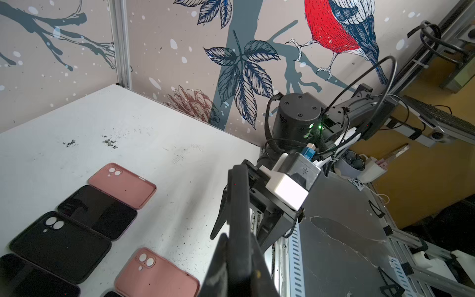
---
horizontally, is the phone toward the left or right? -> left
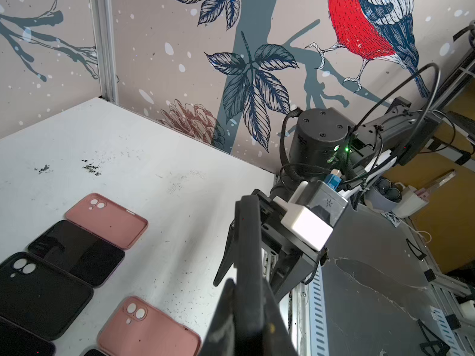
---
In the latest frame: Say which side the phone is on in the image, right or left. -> left
